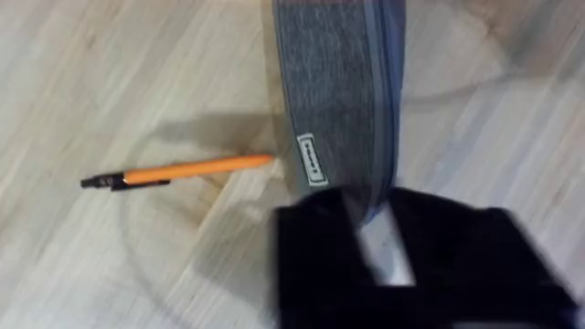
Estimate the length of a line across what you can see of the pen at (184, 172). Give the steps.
Actual size ≈ 14.5 cm
Edges: (81, 186), (270, 161)
Size in the image = √((270 - 81)² + (186 - 161)²) = 191 px
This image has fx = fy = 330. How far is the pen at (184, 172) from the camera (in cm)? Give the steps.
Depth = focal length · actual size / size in the image = 330 · 14.5 / 191 = 25.1 cm
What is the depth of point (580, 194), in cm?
29.3
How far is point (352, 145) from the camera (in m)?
0.20
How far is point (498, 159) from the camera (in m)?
0.29
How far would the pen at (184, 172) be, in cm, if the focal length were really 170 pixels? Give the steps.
Depth = focal length · actual size / size in the image = 170 · 14.5 / 191 = 12.9 cm
